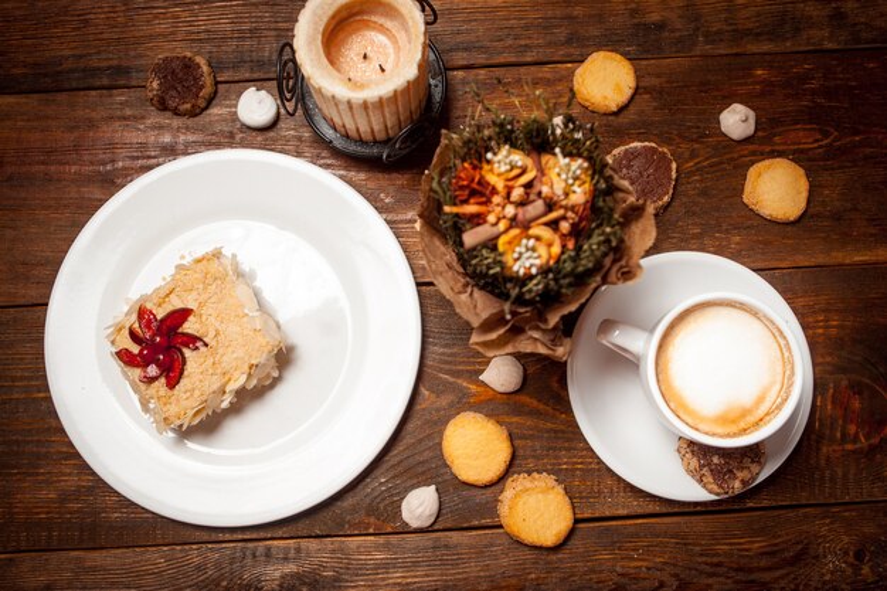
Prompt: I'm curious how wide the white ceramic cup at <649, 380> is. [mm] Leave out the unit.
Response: 87

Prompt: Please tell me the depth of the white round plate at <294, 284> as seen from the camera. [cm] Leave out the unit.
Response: 78.2

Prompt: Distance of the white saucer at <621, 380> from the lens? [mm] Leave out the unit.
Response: 749

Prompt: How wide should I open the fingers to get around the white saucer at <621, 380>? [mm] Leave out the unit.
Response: 153

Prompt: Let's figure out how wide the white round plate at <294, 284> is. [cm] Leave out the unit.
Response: 24.5

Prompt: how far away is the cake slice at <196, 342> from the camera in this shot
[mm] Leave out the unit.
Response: 745

